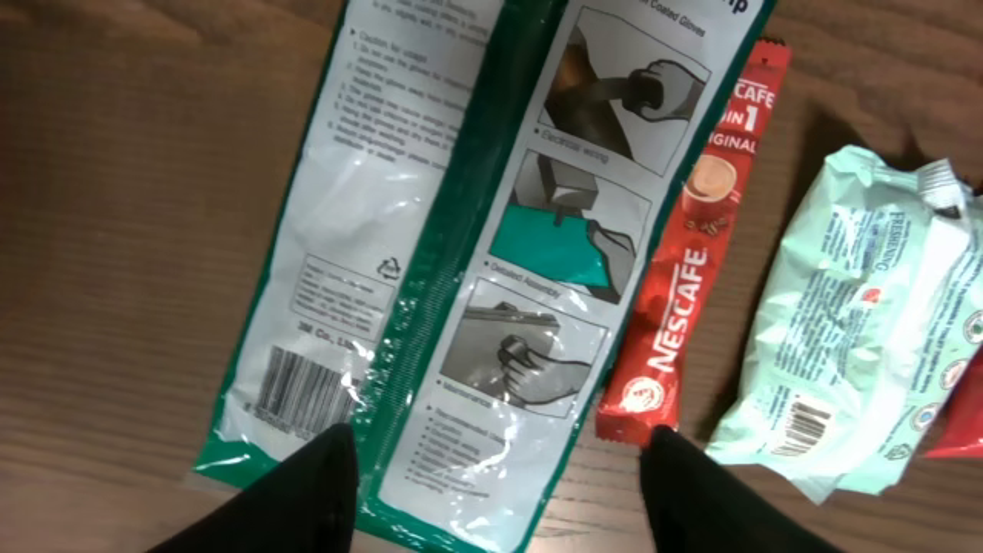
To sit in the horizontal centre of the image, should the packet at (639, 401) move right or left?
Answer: Left
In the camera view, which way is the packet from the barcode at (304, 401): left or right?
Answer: Right
